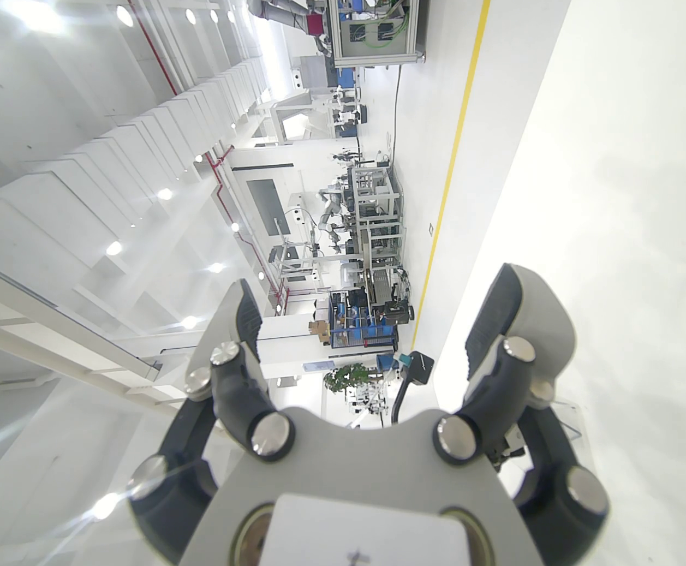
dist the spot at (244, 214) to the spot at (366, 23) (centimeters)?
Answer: 514 cm
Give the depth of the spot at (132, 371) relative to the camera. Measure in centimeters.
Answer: 464 cm
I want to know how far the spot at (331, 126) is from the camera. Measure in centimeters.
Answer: 550 cm
